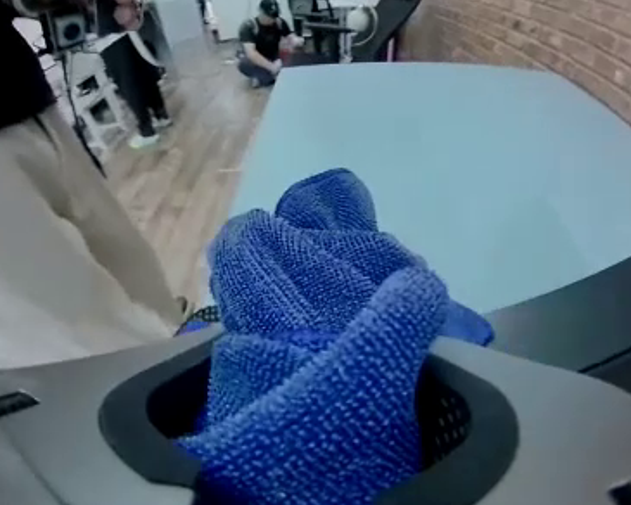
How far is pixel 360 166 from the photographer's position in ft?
0.928

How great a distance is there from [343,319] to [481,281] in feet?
0.558

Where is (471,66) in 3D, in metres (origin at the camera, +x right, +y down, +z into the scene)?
(0.390, -0.436, 0.480)

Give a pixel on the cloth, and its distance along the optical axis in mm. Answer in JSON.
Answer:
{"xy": [315, 308], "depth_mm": 83}

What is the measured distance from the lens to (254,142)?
325 millimetres

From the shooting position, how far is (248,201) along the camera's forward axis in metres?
0.262

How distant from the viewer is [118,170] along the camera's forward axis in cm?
157.9

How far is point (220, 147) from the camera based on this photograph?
1634 millimetres

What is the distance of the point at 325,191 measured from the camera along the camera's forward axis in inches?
4.14

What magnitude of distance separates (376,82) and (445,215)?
1.145 ft

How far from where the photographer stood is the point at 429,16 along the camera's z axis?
1.110 metres

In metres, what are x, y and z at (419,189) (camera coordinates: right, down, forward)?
(0.109, -0.063, 0.256)

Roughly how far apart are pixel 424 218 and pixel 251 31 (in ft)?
8.729

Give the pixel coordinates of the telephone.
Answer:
(623,319)

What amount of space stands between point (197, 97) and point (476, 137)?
2.717 meters

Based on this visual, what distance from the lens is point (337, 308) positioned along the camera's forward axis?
0.271ft

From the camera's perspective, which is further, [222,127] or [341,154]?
[222,127]

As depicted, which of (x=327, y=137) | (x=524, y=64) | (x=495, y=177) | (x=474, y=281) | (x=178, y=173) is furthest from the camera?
(x=178, y=173)

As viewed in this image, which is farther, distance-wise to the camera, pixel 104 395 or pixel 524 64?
pixel 524 64
